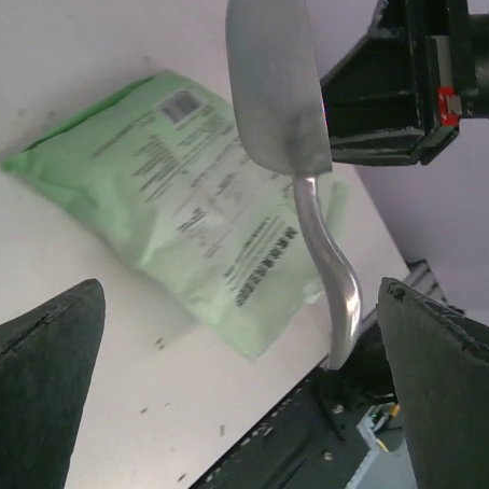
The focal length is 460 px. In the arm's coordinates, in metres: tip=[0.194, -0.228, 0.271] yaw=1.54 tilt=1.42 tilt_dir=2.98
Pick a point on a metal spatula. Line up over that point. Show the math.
Metal spatula: pixel (275, 84)
Spot straight below the gripper: (5, 395)
Error right in the picture ≈ 0.009 m
Error up in the picture ≈ 0.086 m
Picture right, in the arm's axes = (cos(yaw), sin(yaw)) = (cos(1.54), sin(1.54)) = (0.031, 1.000)
Picture up, in the arm's axes = (-sin(yaw), cos(yaw)) = (-1.000, 0.031)
Move = error right × picture right + error up × picture up = 0.009 × (0.031, 1.000) + 0.086 × (-1.000, 0.031) = (-0.086, 0.012) m
Target = tip + move = (0.194, -0.228) + (-0.086, 0.012) = (0.108, -0.216) m
Length of the move = √((-0.086)² + 0.012²) = 0.087 m
Lined up before the move (within 0.02 m)? 0.087 ≥ 0.02, so no
